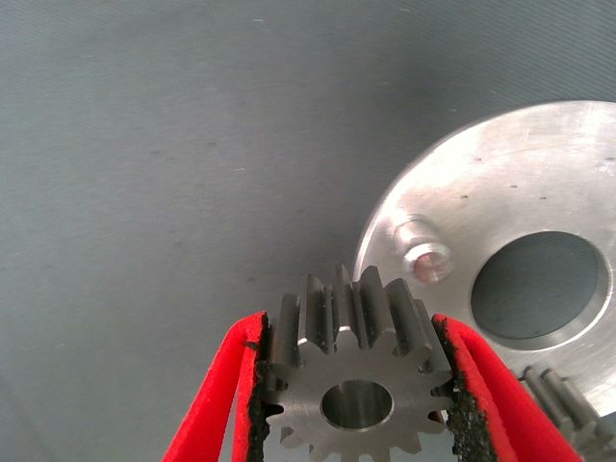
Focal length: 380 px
Prompt: how far the surface at (188, 178) from the surface at (319, 58)
Response: About 67 mm, straight-line.

Prompt: Please report the distance between the lens and the surface at (245, 129).
Response: Maybe 140 mm.

Prompt: Give the pixel coordinates of the short upright pin.
Response: (426, 257)

